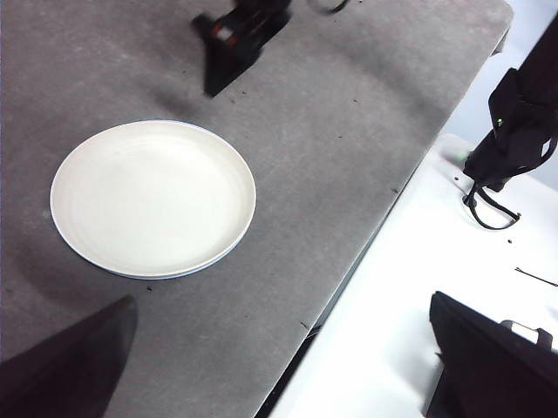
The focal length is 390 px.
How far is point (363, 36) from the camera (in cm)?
68.1
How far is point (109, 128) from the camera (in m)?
0.483
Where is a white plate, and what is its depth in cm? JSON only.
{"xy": [152, 198], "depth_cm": 43.9}
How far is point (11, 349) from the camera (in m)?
0.343
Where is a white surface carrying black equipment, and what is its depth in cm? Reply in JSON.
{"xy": [510, 131], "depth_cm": 45.0}
